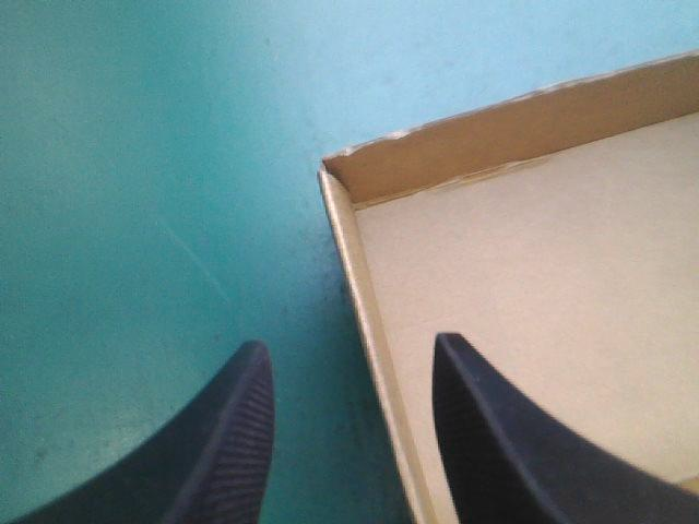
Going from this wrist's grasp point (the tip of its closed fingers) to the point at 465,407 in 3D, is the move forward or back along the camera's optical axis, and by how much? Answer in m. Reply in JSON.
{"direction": "back", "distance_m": 0.029}

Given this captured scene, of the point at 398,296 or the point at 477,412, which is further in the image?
the point at 398,296

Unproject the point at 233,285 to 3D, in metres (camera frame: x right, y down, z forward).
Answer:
(-0.063, 0.029, 0.306)

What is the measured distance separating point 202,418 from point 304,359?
219mm

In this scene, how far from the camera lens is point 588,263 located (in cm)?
28.6

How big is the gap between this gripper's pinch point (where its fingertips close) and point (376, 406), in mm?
187

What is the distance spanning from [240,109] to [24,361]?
0.617 feet

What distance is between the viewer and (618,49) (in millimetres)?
302

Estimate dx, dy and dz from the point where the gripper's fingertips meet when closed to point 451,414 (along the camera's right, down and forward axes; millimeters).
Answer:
(18, 2, -19)

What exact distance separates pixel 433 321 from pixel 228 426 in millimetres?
215

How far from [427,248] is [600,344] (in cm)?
10.0

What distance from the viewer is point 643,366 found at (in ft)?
0.912

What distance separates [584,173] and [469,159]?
73mm

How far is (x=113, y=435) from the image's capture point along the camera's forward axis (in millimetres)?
301

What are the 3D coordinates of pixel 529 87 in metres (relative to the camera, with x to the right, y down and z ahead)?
(0.103, -0.083, 0.304)

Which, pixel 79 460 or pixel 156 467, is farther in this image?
pixel 79 460

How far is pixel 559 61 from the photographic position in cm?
30.4

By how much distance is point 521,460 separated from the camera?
0.070 metres

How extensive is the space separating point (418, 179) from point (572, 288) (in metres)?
0.100

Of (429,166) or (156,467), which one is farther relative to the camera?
(429,166)

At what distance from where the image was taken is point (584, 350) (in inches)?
11.04

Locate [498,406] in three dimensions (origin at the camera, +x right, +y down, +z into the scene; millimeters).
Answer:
(24, 27, 86)

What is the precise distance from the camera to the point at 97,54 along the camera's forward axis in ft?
1.054

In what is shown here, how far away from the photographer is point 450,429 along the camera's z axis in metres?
0.103

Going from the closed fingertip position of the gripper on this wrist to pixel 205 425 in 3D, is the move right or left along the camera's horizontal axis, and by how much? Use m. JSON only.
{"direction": "left", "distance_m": 0.023}
